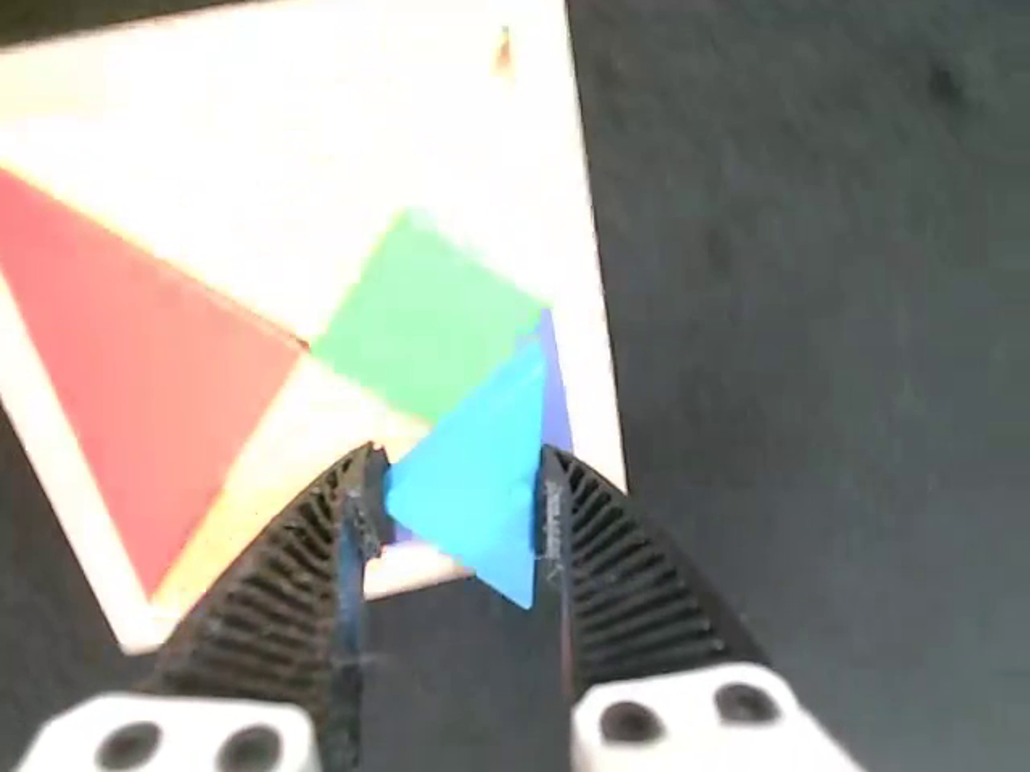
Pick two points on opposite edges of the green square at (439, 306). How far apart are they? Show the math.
Actual span ≈ 3.5 cm
Edge pixels: (376, 393), (475, 258)
Span in the image = √((475 − 376)² + (393 − 258)²) = 167 px
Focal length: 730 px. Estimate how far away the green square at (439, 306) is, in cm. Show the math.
Depth = focal length × actual span / span in the image = 730 × 3.5 / 167 = 15.3 cm
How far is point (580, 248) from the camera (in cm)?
16.1
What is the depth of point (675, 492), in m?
0.191
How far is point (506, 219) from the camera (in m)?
0.155
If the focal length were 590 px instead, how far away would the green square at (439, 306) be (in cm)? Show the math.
Depth = focal length × actual span / span in the image = 590 × 3.5 / 167 = 12.4 cm
